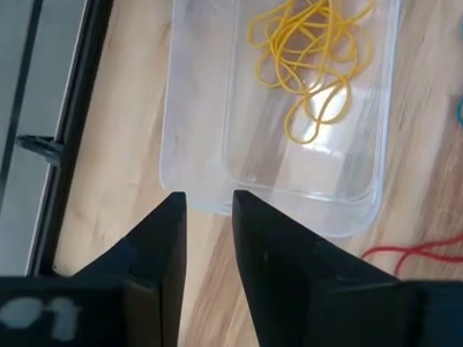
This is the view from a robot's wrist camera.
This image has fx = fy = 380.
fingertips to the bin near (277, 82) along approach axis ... 20 cm
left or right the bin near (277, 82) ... right
